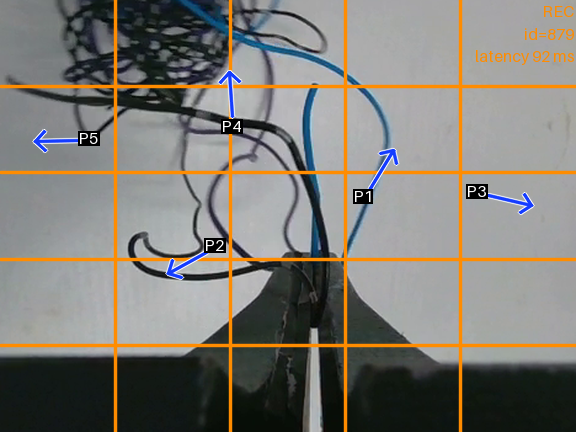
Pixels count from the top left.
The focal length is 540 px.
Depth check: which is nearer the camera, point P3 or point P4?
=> point P4
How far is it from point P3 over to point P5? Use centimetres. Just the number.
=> 27.7
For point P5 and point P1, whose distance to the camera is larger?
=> point P1
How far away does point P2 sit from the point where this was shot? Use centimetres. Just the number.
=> 24.4
